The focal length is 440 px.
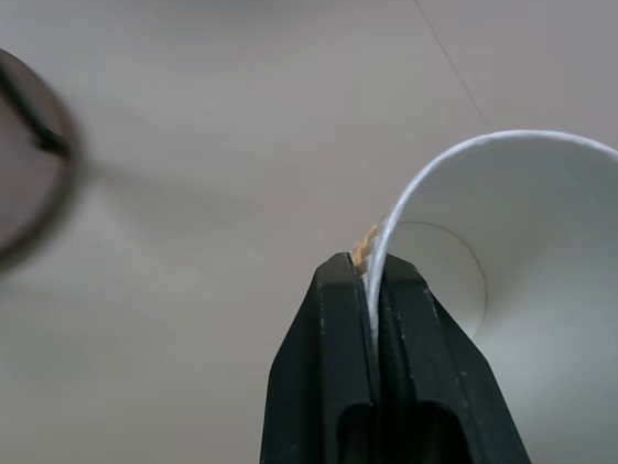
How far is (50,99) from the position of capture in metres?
0.196

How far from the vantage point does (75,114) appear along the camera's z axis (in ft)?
0.652

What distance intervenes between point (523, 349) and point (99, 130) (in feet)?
0.635

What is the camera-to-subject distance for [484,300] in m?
0.138

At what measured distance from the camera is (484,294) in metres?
0.137

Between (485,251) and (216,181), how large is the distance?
0.129m

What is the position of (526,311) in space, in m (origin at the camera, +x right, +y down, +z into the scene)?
(0.062, 0.023, 0.125)

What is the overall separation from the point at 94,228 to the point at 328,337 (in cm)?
16.0

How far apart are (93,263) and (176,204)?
0.044 metres

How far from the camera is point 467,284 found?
0.450ft

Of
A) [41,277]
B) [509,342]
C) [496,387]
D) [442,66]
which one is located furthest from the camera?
[442,66]

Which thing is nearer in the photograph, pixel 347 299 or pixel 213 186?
pixel 347 299

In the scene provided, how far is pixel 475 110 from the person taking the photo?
0.881 ft

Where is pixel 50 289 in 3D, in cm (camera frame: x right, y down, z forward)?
(-10.7, 2.4, 17.9)

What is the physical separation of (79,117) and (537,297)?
0.656 feet

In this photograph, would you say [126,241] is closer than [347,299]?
No

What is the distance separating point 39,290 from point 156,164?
7.3 cm

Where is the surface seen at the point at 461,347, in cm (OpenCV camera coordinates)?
(2.2, 1.7, 6.4)

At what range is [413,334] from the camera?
63mm

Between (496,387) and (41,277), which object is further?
(41,277)

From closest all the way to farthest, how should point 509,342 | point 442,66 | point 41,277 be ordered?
point 509,342, point 41,277, point 442,66

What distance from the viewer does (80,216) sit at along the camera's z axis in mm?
189

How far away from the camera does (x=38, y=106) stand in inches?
7.53
